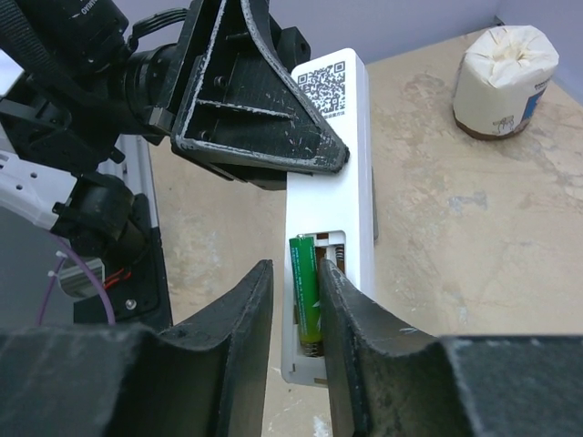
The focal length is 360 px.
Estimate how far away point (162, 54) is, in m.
0.213
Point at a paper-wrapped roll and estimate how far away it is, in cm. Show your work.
Location: (506, 68)
Endpoints: (462, 61), (539, 99)
Apparent size = √((539 − 462)² + (99 − 61)²) = 86 px
Physical size ≈ 11.8 cm
Distance = focal length × physical size / apparent size = 360 × 11.8 / 86 = 49.4 cm
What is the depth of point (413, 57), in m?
0.683
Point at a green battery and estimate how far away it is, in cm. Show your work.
Location: (302, 249)
Endpoints: (301, 235), (312, 355)
Apparent size = √((312 − 301)² + (355 − 235)²) = 121 px
Physical size ≈ 4.8 cm
Distance = focal length × physical size / apparent size = 360 × 4.8 / 121 = 14.3 cm
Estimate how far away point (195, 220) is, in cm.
54.3
